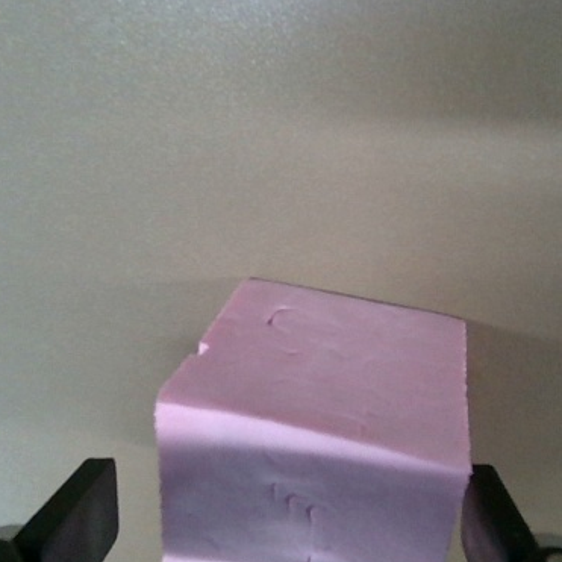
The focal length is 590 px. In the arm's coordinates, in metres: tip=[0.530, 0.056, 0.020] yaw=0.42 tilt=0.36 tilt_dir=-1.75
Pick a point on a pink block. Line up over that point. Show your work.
Pink block: pixel (314, 443)
Where the gripper would land: (290, 493)
Gap right in the image ≈ 0.017 m
Gap up in the image ≈ 0.047 m
Image right, in the arm's axes = (cos(yaw), sin(yaw)) = (cos(0.42), sin(0.42)) = (0.913, 0.408)
Image up, in the arm's axes = (-sin(yaw), cos(yaw)) = (-0.408, 0.913)
Move = gap right * image right + gap up * image up = 0.017 * (0.913, 0.408) + 0.047 * (-0.408, 0.913) = (-0.004, 0.050) m
Goal = tip + move = (0.530, 0.056) + (-0.004, 0.050) = (0.526, 0.106) m
Distance to move = sqrt((-0.004)^2 + 0.050^2) = 0.050 m
Lined up to begin with (within 0.02 m)? 0.050 >= 0.02, so no
